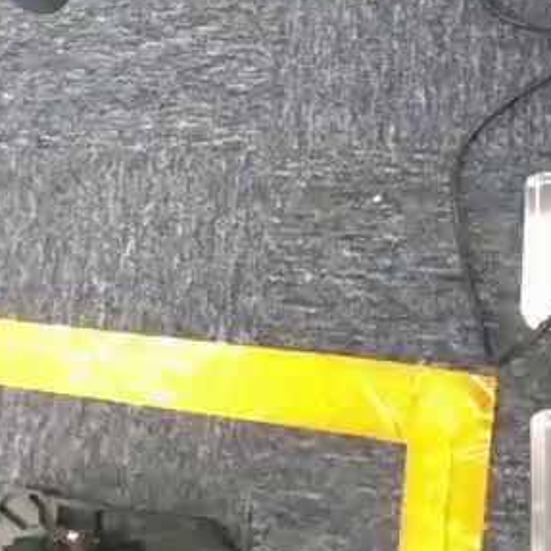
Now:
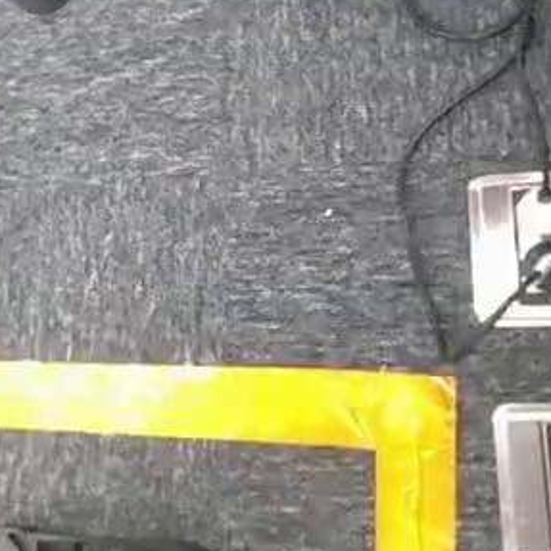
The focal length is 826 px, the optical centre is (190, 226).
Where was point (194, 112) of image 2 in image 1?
[245, 84]
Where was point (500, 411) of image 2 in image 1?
[539, 417]
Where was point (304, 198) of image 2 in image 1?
[352, 182]
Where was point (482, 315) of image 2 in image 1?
[532, 319]
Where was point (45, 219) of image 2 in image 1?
[85, 183]
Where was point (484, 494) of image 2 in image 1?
[516, 498]
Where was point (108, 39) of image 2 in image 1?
[161, 2]
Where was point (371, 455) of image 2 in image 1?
[402, 449]
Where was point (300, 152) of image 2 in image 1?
[352, 134]
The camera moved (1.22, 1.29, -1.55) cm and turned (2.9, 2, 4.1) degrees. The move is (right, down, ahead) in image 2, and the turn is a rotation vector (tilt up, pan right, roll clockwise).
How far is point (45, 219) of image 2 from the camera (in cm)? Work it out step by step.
In image 1: (85, 183)
Lens distortion: small
Corrected for the turn = (85, 183) rotated by (-2.9, -2, -4.1) degrees = (54, 233)
Parallax in y = 233 - 219 = 14 px
Pixels from centre = 233 - 226 = 7 px
Depth = (focal length * move down - pixels from centre * move ahead) / parallax = (826 * 1.29 - 7 * (-1.55)) / 14 = (1065.54 - (-10.85)) / 14 = 1076.39 / 14 = 76.9 cm
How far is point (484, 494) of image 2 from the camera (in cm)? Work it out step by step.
In image 1: (516, 498)
Lens distortion: small
Corrected for the turn = (516, 498) rotated by (-2.9, -2, -4.1) degrees = (509, 518)
Parallax in x = 509 - 484 = 25 px
Pixels from centre = 509 - 190 = 319 px
Depth = (focal length * move right - pixels from centre * move ahead) / parallax = (826 * 1.22 - 319 * (-1.55)) / 25 = (1007.72 - (-494.45)) / 25 = 1502.17 / 25 = 60.1 cm
